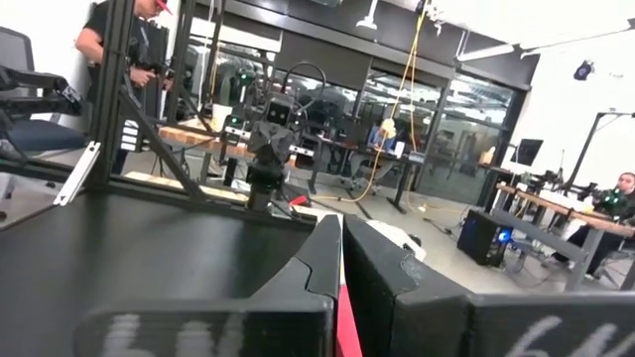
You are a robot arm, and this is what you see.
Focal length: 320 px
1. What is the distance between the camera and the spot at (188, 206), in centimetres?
74.3 cm.
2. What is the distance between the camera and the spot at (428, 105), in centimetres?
500.1 cm.
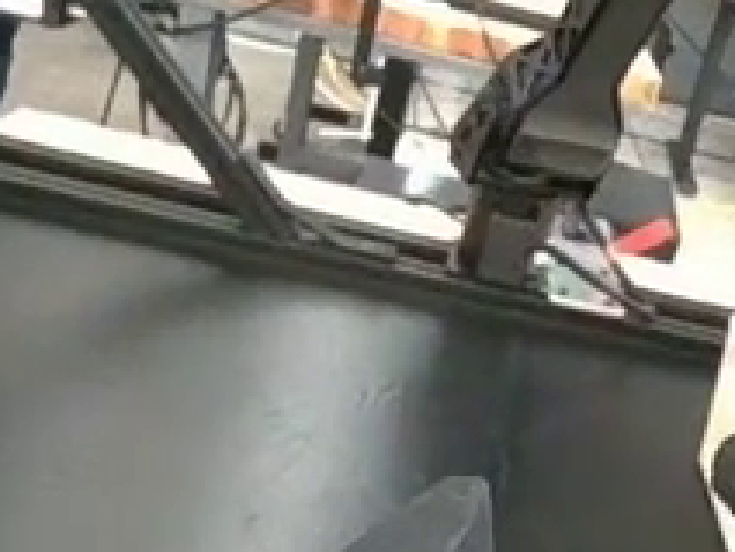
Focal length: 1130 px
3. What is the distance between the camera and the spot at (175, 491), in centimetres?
49.2 cm.
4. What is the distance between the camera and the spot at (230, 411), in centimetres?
55.8 cm.
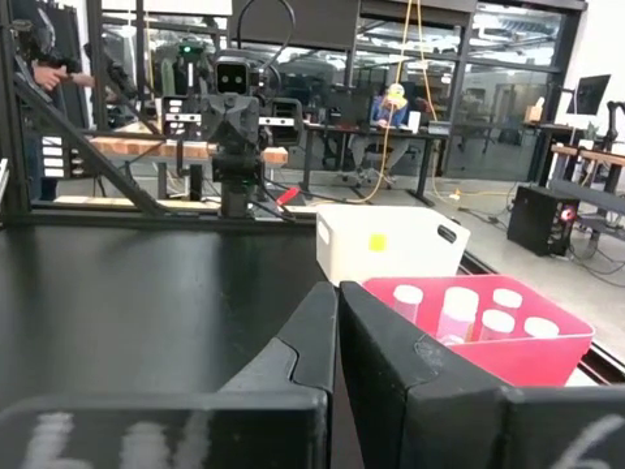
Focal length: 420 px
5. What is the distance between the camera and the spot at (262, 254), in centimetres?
65.0 cm.
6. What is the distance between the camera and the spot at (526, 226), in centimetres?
349.8 cm.
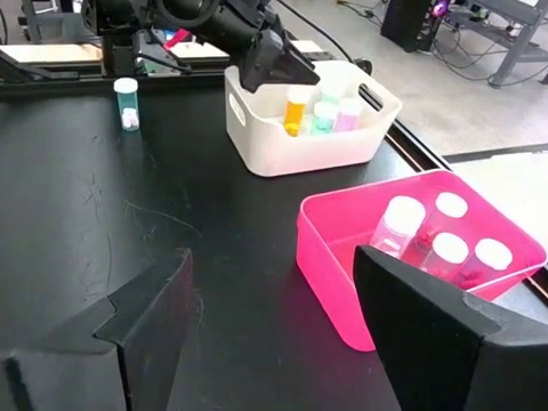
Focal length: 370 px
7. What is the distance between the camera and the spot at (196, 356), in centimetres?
28.0 cm.
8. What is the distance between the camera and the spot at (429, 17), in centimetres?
310.7 cm.
